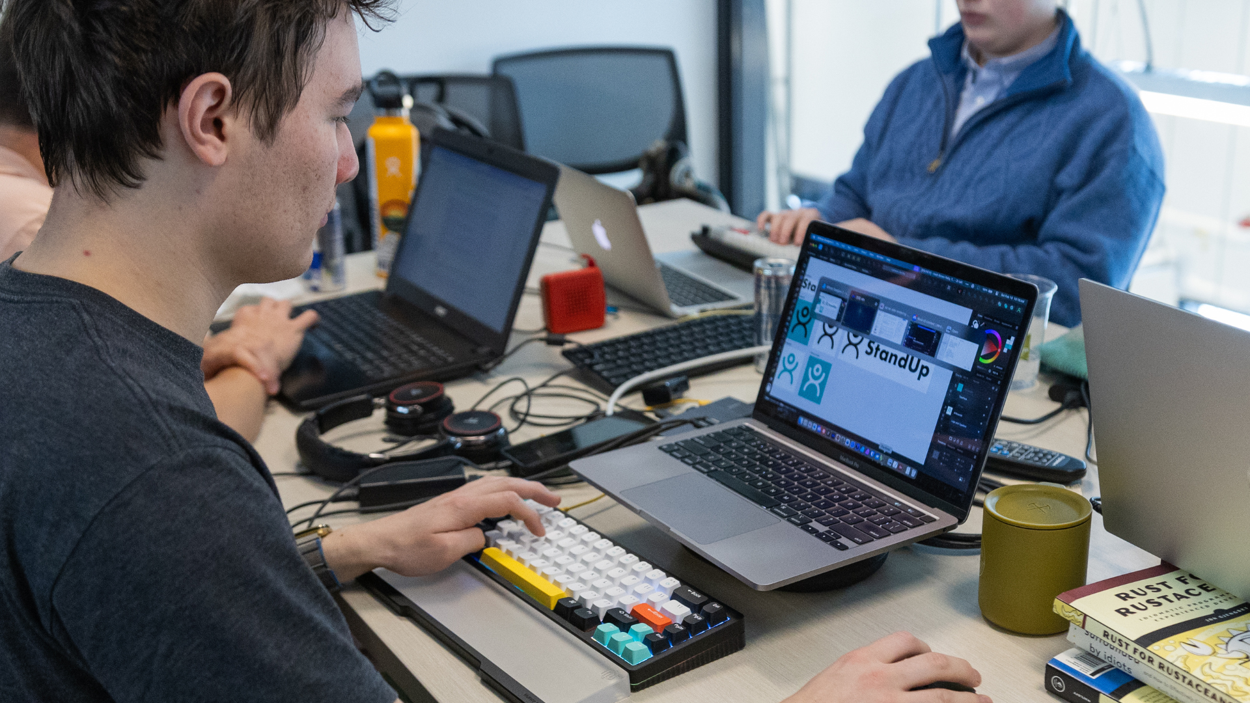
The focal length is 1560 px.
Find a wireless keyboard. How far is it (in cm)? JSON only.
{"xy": [610, 597], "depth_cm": 113.0}
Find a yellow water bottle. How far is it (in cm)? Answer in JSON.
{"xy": [389, 164], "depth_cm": 196.9}
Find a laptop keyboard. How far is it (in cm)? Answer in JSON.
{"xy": [797, 487], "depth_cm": 121.0}
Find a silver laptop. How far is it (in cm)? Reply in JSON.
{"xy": [842, 418], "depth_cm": 124.0}
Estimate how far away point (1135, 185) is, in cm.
176.3
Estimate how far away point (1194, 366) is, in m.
1.040
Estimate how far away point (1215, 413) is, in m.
1.038
